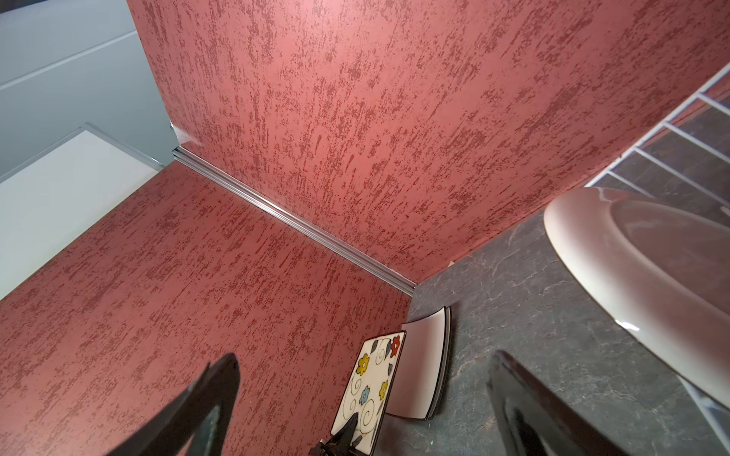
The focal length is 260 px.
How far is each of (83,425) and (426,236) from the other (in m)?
0.874

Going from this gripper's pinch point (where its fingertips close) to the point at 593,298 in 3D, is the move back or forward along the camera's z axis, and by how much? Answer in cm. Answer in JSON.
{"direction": "forward", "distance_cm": 5.2}

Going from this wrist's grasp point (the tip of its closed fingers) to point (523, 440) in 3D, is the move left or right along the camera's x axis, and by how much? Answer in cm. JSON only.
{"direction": "right", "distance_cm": 5.0}

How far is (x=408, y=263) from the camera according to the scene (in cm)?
87.1

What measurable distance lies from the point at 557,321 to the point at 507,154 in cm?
27.2

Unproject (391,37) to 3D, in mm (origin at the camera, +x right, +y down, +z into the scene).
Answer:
(49, -272, 405)

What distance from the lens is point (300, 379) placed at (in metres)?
0.711

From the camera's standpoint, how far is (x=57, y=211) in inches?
27.89

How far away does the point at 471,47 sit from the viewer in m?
0.378

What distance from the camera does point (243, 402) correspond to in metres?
0.648

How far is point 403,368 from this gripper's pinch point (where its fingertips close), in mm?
613

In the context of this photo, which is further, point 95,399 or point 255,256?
point 255,256

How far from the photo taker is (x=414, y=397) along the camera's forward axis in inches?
20.75

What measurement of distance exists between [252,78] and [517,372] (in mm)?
649

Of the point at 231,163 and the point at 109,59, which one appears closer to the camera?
the point at 231,163

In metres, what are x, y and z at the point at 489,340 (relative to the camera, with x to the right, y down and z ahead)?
(0.232, 0.200, 0.463)

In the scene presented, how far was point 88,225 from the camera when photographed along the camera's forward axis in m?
0.717

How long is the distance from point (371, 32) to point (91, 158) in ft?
3.110

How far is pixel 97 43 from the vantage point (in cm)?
149.2

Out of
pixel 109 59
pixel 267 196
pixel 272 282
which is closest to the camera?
pixel 272 282

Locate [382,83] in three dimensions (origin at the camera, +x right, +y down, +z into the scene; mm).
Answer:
(39, -234, 462)

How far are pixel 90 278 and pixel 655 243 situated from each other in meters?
1.026

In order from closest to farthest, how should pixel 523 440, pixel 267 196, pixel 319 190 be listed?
pixel 523 440
pixel 319 190
pixel 267 196

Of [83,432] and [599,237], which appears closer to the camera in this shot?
[599,237]

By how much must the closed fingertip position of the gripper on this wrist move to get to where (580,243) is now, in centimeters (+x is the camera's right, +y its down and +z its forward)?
(14.3, -3.7, 7.2)

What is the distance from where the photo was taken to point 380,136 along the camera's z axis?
1.780ft

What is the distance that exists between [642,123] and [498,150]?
186 millimetres
